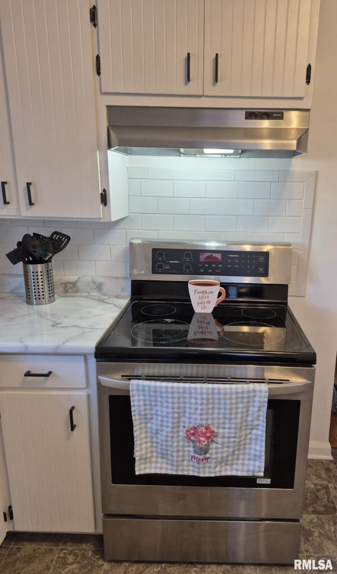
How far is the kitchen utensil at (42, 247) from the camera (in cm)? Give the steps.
Endpoints: (36, 233), (47, 262)
Physical size ≈ 14.2 cm
Size in pixels = √((47 − 36)² + (262 − 233)²) = 31 px
Focal length ≈ 380 px
Depth = focal length × physical size ÷ size in pixels = 380 × 14.2 ÷ 31 = 174.1 cm
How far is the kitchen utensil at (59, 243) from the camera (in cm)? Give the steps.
Endpoints: (55, 231), (55, 254)
Physical size ≈ 11.1 cm
Size in pixels = 254 − 231 = 23 px
Depth = focal length × physical size ÷ size in pixels = 380 × 11.1 ÷ 23 = 183.4 cm
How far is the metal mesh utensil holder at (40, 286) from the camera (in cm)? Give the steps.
Endpoints: (38, 263), (38, 305)
Physical size ≈ 19.4 cm
Size in pixels = 305 − 263 = 42 px
Depth = focal length × physical size ÷ size in pixels = 380 × 19.4 ÷ 42 = 175.5 cm
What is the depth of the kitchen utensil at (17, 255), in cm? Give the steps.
Endpoints: (8, 259), (25, 248)
Physical size ≈ 9.4 cm
Size in pixels = √((25 − 8)² + (259 − 248)²) = 20 px
Depth = focal length × physical size ÷ size in pixels = 380 × 9.4 ÷ 20 = 178.6 cm
